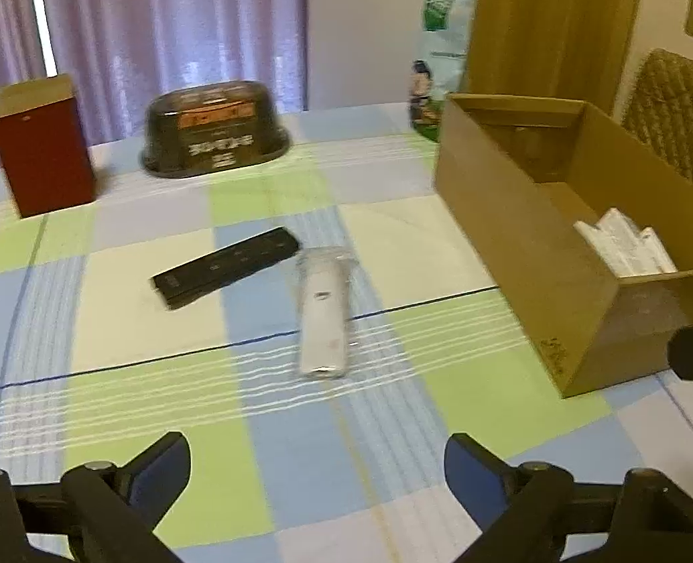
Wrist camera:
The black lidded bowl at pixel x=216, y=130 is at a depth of 61.0 centimetres.
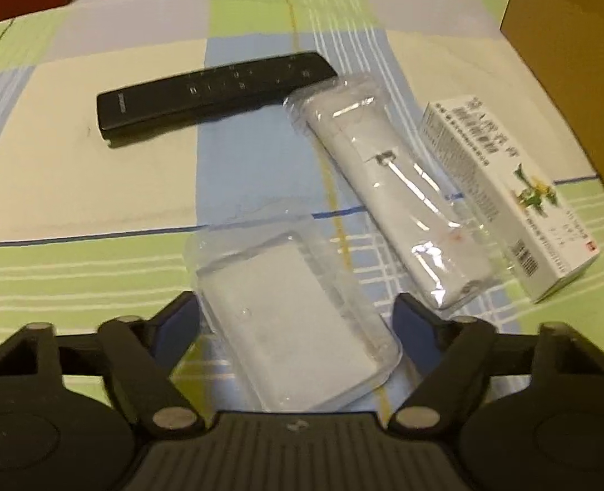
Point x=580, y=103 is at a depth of 24.4 centimetres.
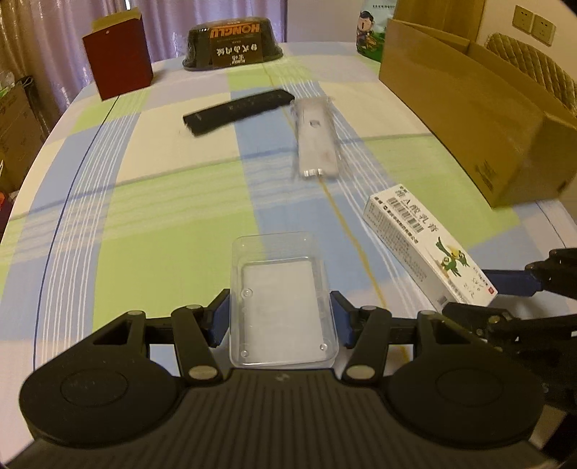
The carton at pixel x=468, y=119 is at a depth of 24.2 centimetres.
